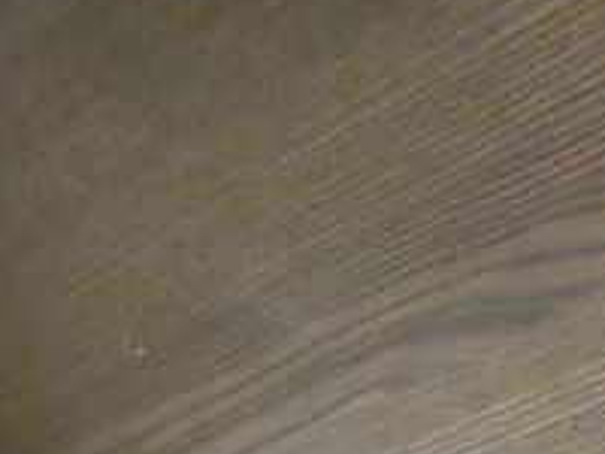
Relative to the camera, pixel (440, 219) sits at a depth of 25.7 centimetres.
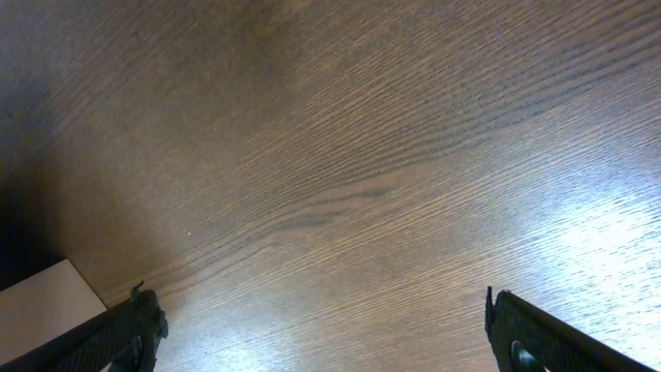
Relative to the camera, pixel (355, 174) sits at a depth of 24.3 centimetres.
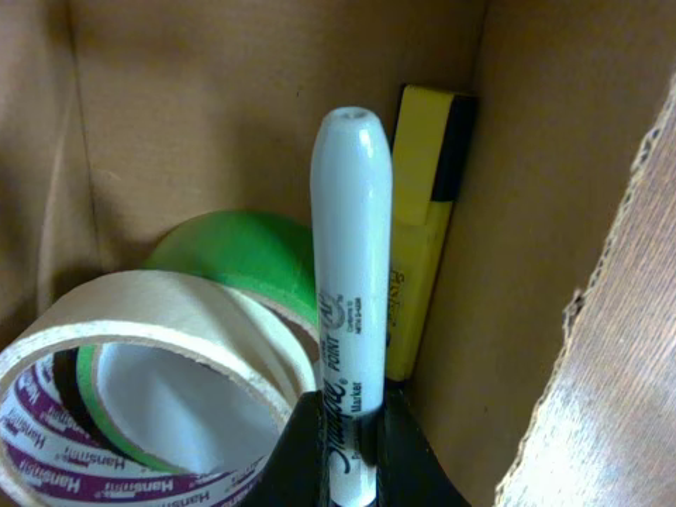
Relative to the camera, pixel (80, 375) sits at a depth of 15.1 centimetres.
